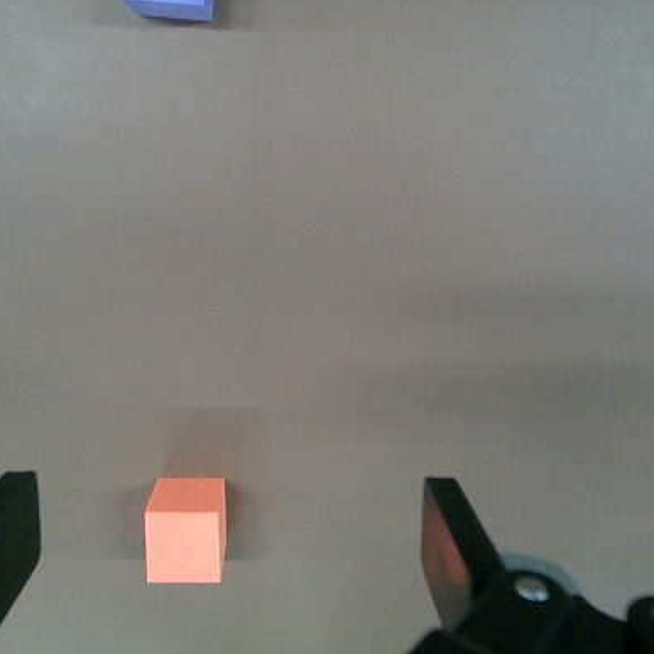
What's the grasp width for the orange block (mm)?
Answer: 64
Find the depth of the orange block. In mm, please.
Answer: 540
